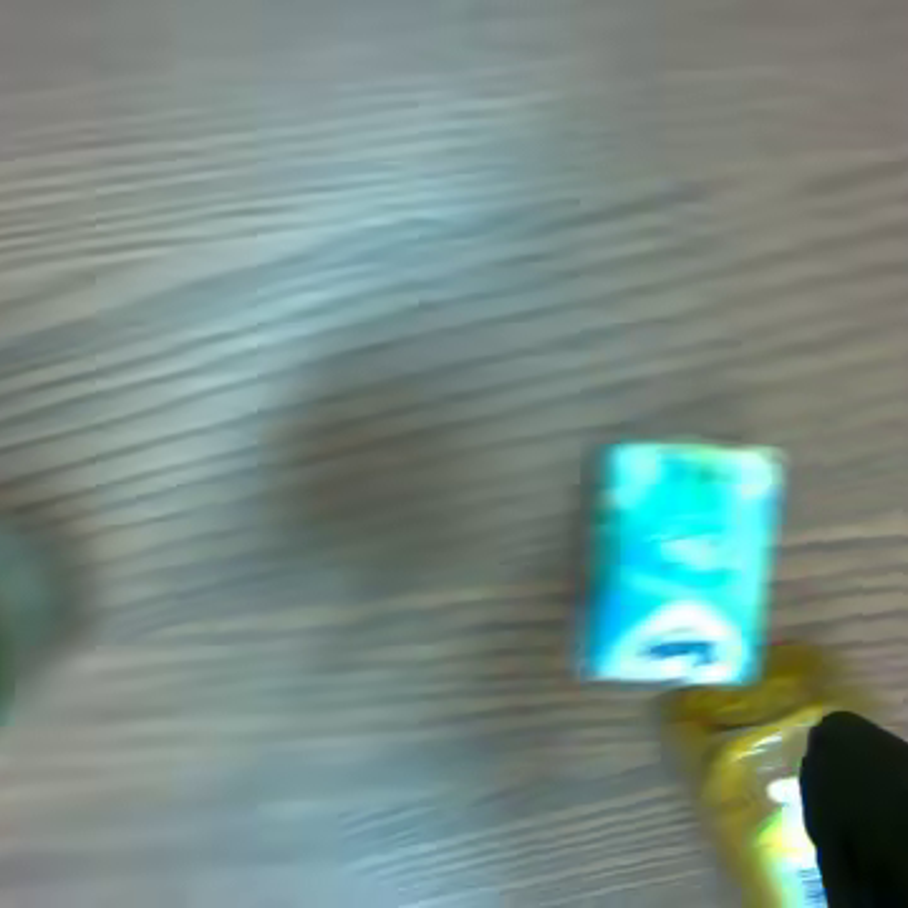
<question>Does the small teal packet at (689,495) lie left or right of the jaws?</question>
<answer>right</answer>
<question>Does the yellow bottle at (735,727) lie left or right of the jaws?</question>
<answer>right</answer>
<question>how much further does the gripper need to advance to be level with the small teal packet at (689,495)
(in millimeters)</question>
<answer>143 millimeters</answer>
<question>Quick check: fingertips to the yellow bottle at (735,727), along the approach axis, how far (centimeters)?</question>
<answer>12.5 centimeters</answer>
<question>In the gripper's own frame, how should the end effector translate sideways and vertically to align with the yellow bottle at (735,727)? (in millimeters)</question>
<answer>right 101 millimeters / down 114 millimeters</answer>
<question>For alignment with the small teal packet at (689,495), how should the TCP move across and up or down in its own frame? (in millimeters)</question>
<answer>right 81 millimeters / down 41 millimeters</answer>
